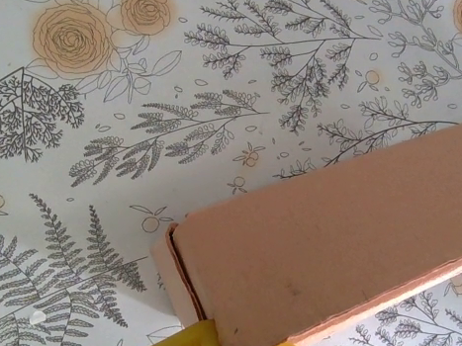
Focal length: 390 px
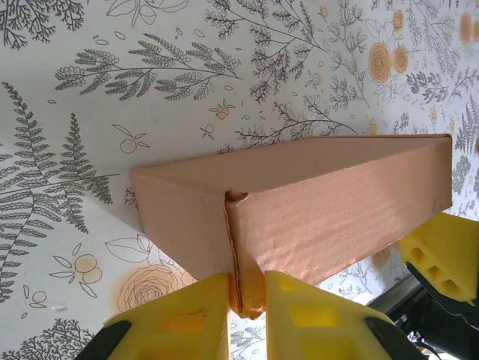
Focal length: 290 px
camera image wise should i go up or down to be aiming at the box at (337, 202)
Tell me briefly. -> Up.
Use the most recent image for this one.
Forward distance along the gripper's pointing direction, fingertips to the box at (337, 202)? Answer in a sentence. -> That'd be 2.7 centimeters.
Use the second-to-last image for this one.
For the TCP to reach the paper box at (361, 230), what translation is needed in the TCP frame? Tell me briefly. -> Should be 3.9 centimeters right, 1.7 centimeters up and 2.5 centimeters forward.
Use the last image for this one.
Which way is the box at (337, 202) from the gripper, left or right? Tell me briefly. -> Right, no doubt.
